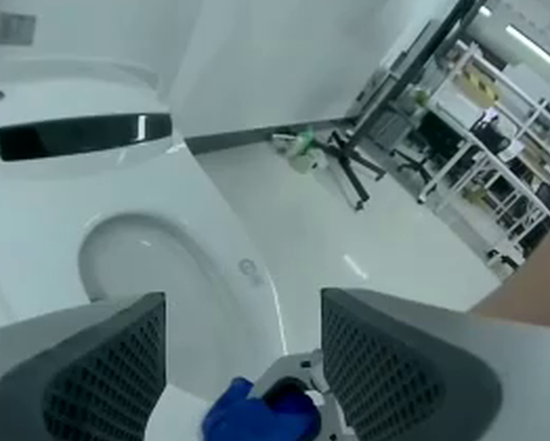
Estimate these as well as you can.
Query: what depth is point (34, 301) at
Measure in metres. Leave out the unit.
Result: 0.310
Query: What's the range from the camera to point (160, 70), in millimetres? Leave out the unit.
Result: 538
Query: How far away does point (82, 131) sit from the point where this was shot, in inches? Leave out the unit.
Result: 15.8
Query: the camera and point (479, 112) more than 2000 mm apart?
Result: Yes
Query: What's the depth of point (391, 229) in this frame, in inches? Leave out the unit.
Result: 102.4
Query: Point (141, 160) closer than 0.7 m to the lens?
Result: Yes
